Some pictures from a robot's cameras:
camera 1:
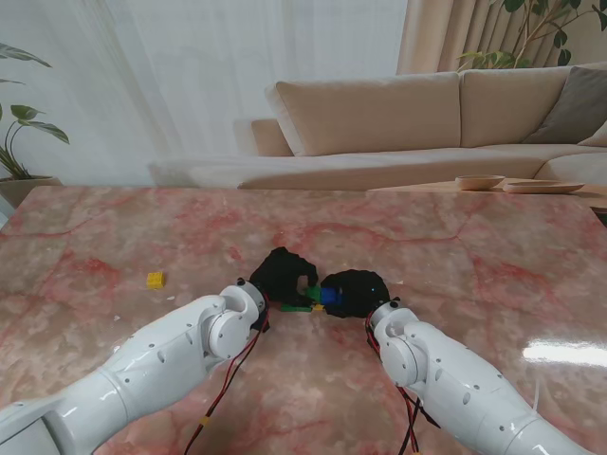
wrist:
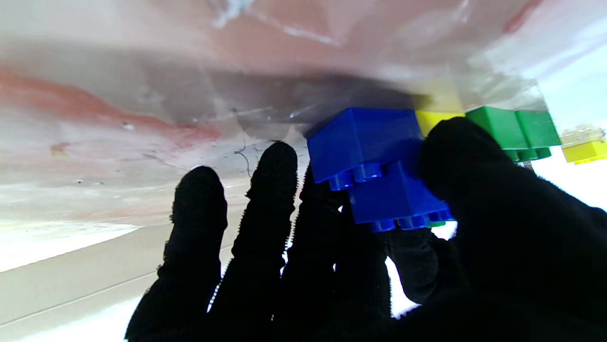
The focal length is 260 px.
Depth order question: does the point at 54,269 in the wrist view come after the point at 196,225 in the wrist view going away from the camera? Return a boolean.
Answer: true
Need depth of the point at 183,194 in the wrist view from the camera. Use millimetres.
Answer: Seen from the camera, the point at 183,194 in the wrist view lies at a depth of 98 millimetres.
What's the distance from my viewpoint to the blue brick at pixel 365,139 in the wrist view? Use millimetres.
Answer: The camera sees the blue brick at pixel 365,139 in the wrist view at a depth of 81 millimetres.
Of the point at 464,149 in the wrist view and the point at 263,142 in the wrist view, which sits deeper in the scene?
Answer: When the point at 464,149 in the wrist view and the point at 263,142 in the wrist view are compared by camera distance, the farther is the point at 263,142 in the wrist view.
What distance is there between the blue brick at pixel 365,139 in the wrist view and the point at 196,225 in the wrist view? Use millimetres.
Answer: The direct distance between the blue brick at pixel 365,139 in the wrist view and the point at 196,225 in the wrist view works out to 68 millimetres.
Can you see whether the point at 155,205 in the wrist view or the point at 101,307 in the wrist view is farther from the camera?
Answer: Comparing the point at 155,205 in the wrist view with the point at 101,307 in the wrist view, the object at greater depth is the point at 101,307 in the wrist view.
